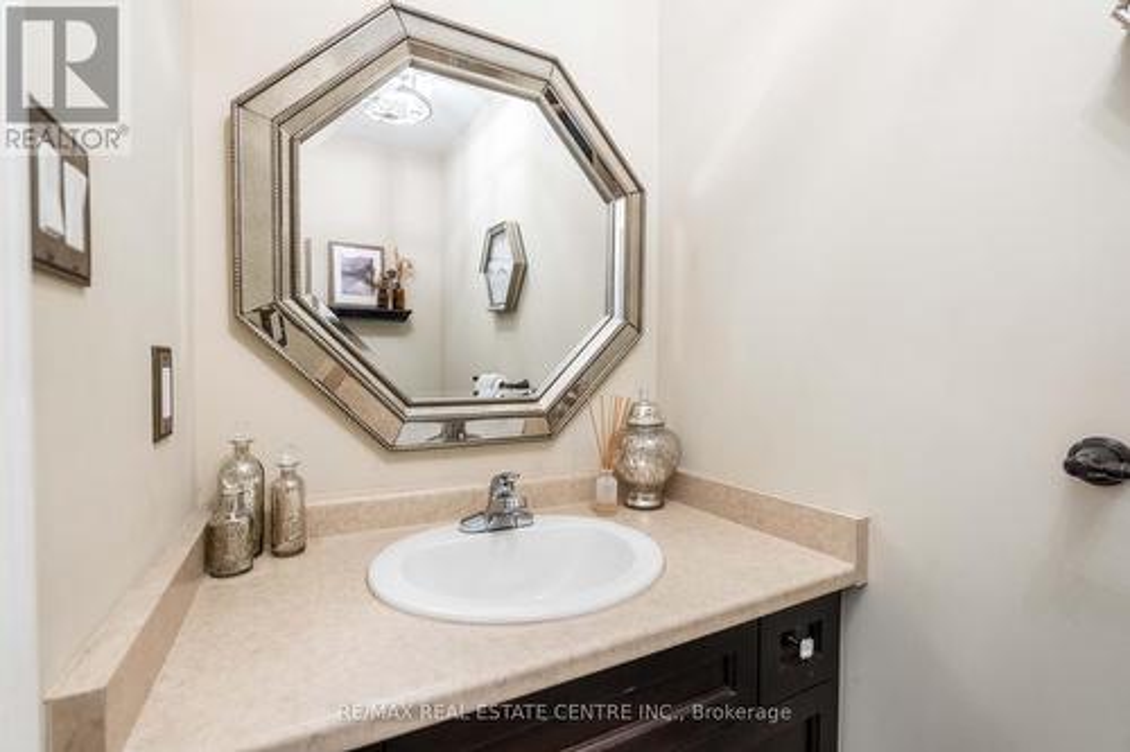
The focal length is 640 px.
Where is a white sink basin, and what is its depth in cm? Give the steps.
Location: (516, 572)
Endpoints: (369, 581), (661, 561)
Size in the image = √((661 − 369)² + (581 − 561)²) = 293 px
True size ≈ 48.4 cm
Depth = focal length × true size / size in the image = 640 × 48.4 / 293 = 105.7 cm
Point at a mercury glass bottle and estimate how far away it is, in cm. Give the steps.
Location: (249, 484)
Endpoints: (236, 436), (261, 552)
Size in the image = √((261 − 236)² + (552 − 436)²) = 119 px
True size ≈ 17.5 cm
Depth = focal length × true size / size in the image = 640 × 17.5 / 119 = 94.1 cm
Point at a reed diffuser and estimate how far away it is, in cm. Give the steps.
Location: (606, 448)
Endpoints: (604, 513), (609, 396)
Size in the image = √((609 − 604)² + (513 − 396)²) = 117 px
True size ≈ 24.5 cm
Depth = focal length × true size / size in the image = 640 × 24.5 / 117 = 134.0 cm
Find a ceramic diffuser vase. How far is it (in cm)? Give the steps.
Location: (647, 457)
Endpoints: (645, 509), (649, 400)
Size in the image = √((649 − 645)² + (509 − 400)²) = 109 px
True size ≈ 21.1 cm
Depth = focal length × true size / size in the image = 640 × 21.1 / 109 = 123.9 cm
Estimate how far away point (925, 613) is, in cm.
92.0
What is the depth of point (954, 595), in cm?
88.8
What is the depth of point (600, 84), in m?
1.326
